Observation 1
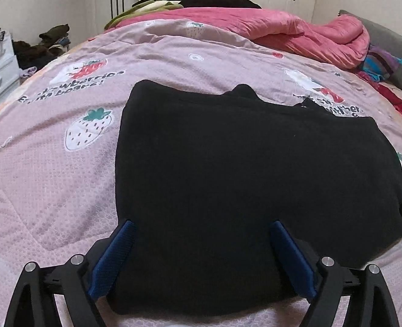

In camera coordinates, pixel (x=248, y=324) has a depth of 78 mm.
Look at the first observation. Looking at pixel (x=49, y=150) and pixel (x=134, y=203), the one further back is pixel (x=49, y=150).
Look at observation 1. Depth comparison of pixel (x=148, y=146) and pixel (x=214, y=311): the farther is pixel (x=148, y=146).
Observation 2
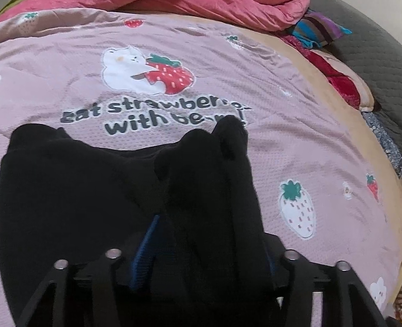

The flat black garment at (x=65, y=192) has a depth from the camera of 121 mm.
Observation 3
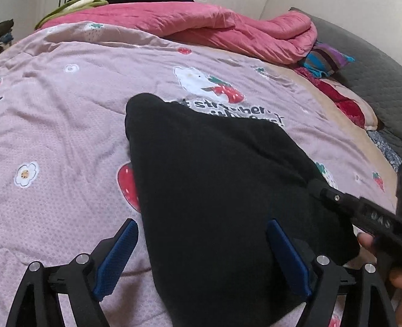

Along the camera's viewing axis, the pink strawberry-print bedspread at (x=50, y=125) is 182 mm out.
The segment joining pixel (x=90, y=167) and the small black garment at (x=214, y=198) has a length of 134 mm.
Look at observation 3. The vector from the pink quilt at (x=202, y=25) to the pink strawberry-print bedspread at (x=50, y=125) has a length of 736 mm.
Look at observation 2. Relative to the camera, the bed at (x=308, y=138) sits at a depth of 274 mm.
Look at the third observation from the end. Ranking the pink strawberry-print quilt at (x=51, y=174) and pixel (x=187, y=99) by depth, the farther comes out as pixel (x=187, y=99).
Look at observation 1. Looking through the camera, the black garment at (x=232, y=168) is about 139 mm away.
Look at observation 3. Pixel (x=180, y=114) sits 192 mm from the camera.
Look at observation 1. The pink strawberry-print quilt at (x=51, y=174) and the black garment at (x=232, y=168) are 170 mm apart.
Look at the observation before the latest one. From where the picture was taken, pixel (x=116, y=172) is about 144 mm away.
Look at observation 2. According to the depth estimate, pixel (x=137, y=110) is 204 mm from the camera.
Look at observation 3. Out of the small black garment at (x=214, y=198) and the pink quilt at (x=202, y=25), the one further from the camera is the pink quilt.
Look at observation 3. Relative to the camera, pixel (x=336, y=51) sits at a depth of 869 mm.
